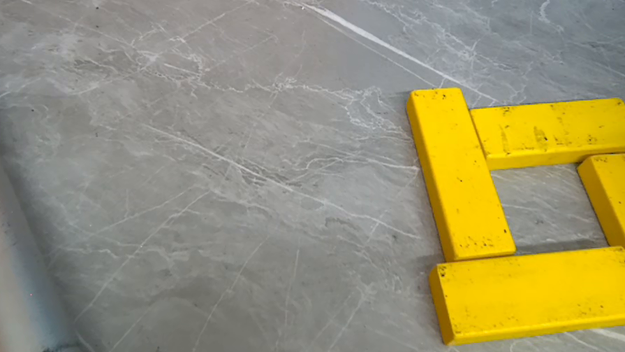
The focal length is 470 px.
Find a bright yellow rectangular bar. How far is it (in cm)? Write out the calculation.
Position in the image: (538, 134)
Edge pixels: (556, 103), (561, 164)
Apparent size = sqrt((561 - 556)^2 + (164 - 103)^2) = 61 px
Real size ≈ 3.3 cm
Depth = focal length * real size / apparent size = 470 * 3.3 / 61 = 25.4 cm
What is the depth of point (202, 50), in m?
0.288
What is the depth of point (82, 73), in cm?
27.4
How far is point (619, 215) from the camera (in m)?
0.228
